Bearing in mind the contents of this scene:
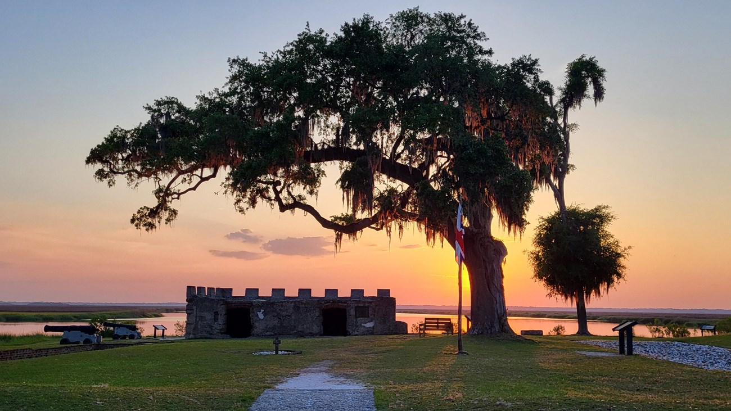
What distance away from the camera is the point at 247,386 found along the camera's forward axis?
42.5 feet

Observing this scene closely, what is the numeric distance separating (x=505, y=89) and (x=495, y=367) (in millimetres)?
14852

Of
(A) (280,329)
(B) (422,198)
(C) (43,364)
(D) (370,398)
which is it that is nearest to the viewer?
(D) (370,398)

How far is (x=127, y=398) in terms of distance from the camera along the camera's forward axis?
10.9 meters

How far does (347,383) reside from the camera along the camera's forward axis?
13.3 m

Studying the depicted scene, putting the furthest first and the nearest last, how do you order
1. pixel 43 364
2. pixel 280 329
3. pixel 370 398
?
pixel 280 329 → pixel 43 364 → pixel 370 398

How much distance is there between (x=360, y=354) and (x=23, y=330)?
41091 millimetres

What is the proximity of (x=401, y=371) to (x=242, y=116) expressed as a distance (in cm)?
1776

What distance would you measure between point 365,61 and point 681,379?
58.4ft

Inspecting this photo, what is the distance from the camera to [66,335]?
30.3 metres

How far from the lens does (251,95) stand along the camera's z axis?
96.3 feet

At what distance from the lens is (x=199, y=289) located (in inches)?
1309

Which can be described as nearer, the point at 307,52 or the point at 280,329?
the point at 307,52

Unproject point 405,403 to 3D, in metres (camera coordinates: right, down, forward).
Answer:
(0.72, 3.53, 10.84)

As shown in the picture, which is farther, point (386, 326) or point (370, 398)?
point (386, 326)

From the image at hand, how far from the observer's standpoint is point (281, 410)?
10328mm

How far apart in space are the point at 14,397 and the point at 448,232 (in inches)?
771

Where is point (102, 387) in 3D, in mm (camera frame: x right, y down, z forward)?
(-5339, 3692, 12312)

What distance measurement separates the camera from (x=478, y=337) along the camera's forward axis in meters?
26.3

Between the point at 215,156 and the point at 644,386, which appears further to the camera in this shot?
the point at 215,156

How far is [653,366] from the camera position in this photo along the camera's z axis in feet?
54.7

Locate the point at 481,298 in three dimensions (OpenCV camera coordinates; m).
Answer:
(5.24, 4.20, 27.53)

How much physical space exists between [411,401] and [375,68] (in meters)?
18.3
